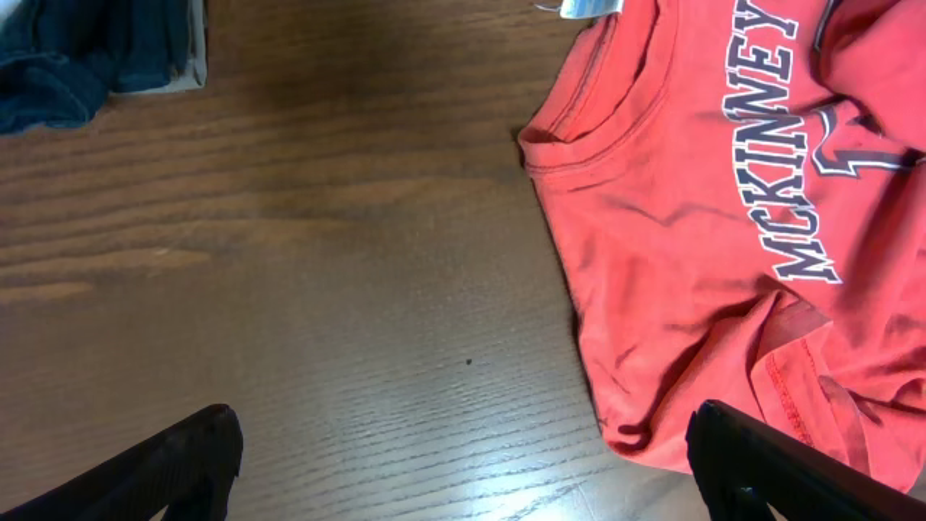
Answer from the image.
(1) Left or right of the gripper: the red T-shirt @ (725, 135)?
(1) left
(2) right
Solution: (2)
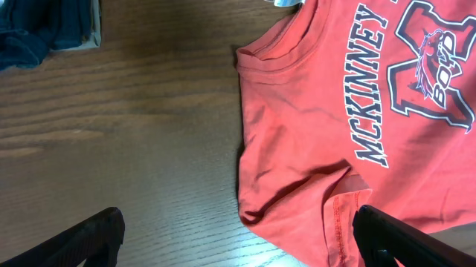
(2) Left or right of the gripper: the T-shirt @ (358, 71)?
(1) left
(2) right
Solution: (2)
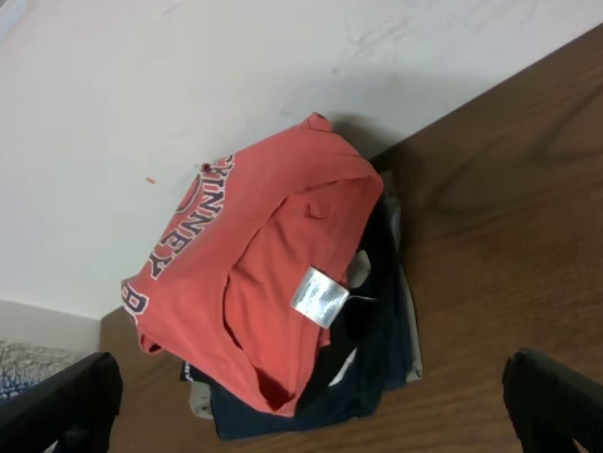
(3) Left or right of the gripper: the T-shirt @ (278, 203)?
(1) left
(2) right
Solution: (1)
